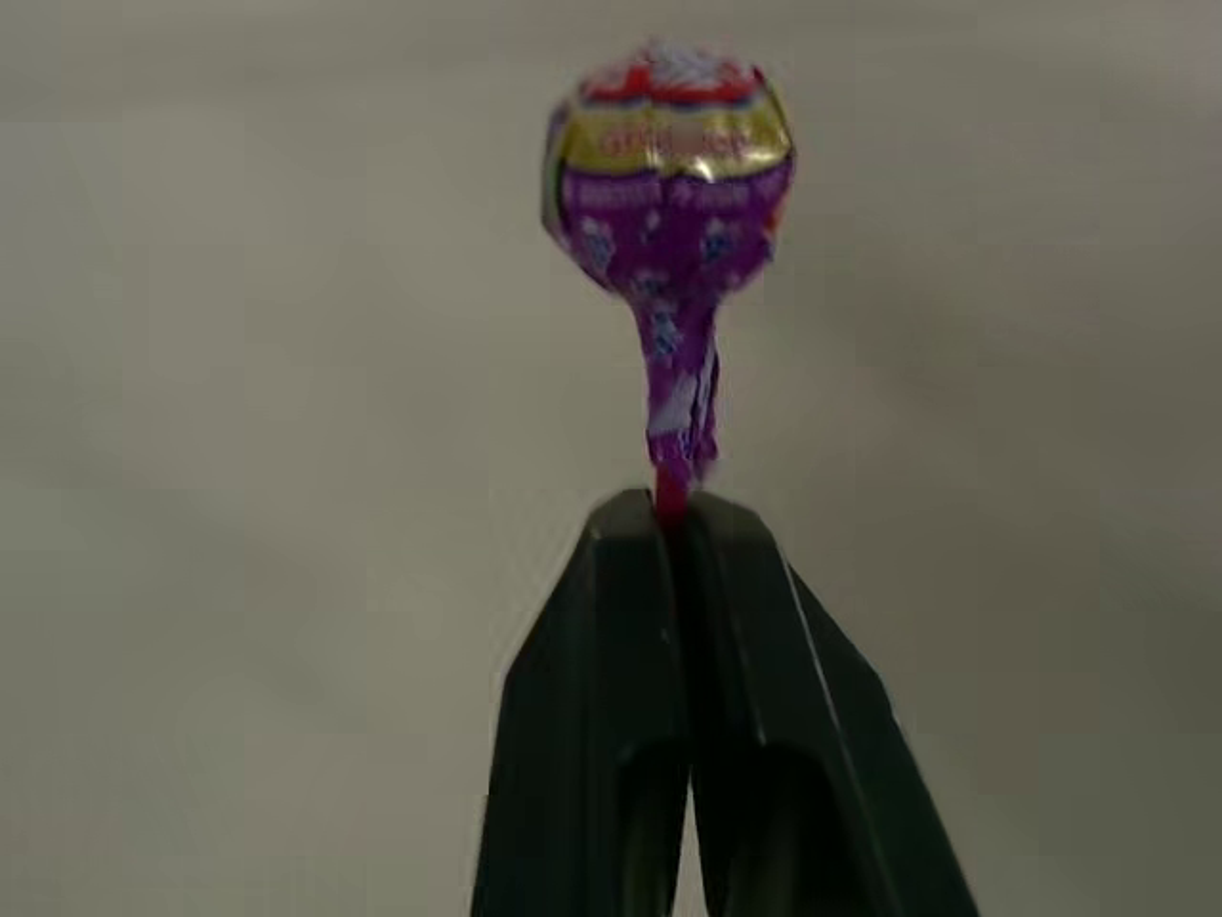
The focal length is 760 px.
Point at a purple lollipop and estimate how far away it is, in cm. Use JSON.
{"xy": [671, 165], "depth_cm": 8.3}
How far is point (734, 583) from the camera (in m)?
0.07
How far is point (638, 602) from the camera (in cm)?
6.8
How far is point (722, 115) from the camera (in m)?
0.09
